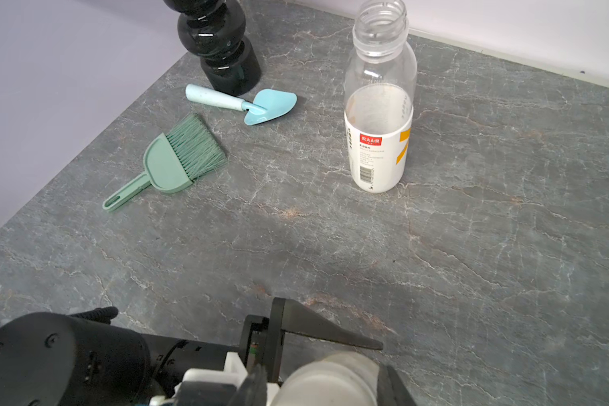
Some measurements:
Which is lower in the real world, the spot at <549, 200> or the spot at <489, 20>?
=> the spot at <549, 200>
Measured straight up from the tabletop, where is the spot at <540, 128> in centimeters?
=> around 0.0 centimeters
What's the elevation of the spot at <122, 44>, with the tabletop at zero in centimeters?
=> around 6.2 centimeters
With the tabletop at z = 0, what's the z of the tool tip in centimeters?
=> around 19.7 centimeters
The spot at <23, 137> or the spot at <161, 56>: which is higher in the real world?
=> the spot at <23, 137>
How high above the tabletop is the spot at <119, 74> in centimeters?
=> around 3.4 centimeters
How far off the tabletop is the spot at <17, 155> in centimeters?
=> around 4.0 centimeters
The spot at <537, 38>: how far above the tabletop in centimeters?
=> around 2.1 centimeters
